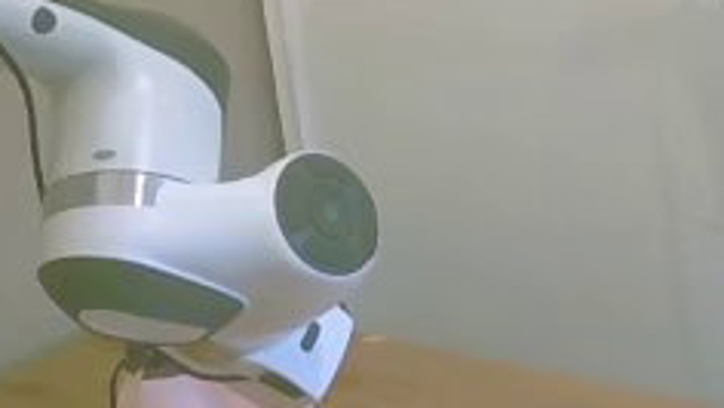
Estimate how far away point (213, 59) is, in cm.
68.7
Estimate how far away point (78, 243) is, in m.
0.617
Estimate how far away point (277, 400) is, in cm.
82.4
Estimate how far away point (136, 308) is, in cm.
62.2
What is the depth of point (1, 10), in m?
0.600
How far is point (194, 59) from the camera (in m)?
0.675
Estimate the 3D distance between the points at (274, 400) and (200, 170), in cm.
23.4
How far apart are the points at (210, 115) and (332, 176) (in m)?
0.082
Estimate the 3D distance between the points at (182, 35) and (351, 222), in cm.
14.3
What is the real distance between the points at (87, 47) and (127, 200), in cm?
8.7
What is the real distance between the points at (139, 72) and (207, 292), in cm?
12.6
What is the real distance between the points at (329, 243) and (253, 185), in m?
0.050
